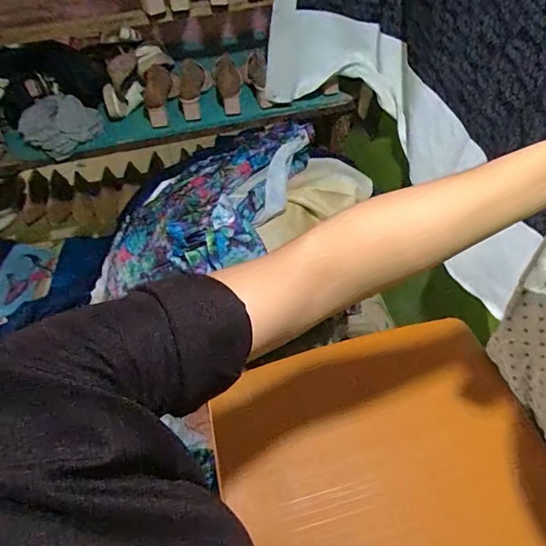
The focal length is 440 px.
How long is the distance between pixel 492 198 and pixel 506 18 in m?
0.563

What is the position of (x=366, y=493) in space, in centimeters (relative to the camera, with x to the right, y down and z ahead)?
(13.3, 31.4, 62.8)

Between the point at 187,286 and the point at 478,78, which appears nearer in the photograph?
the point at 187,286

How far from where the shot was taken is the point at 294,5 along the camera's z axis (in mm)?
1140

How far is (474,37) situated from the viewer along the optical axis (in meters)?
0.818

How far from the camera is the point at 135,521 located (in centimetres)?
23.2

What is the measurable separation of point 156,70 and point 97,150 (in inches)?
10.31

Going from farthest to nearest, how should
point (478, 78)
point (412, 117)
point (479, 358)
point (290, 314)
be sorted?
point (412, 117) → point (478, 78) → point (479, 358) → point (290, 314)

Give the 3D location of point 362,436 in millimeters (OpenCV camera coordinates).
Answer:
(134, 243, 656)

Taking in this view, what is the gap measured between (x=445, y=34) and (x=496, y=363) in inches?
26.32

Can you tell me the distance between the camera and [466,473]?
24.69 inches

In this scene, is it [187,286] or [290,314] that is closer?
[187,286]

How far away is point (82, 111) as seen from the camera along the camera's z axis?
1.160m

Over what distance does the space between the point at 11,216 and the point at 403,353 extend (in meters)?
1.266

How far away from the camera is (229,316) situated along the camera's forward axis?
11.44 inches

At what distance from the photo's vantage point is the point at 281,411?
0.706 metres

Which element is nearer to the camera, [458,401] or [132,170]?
[458,401]

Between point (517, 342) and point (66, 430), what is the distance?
0.631 metres

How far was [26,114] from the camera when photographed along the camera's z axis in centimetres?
113.1

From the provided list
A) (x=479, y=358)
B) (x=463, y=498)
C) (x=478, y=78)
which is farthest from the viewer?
(x=478, y=78)

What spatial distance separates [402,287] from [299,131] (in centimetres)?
51.3

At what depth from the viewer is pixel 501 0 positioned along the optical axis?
2.403 feet

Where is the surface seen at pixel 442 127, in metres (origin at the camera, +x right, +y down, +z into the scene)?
(0.426, -0.365, 1.106)
